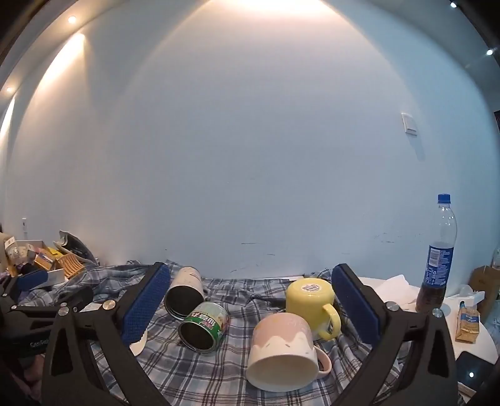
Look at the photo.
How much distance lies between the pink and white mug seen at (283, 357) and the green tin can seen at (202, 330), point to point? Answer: 14.6 centimeters
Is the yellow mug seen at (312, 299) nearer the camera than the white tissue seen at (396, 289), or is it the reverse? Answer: The yellow mug
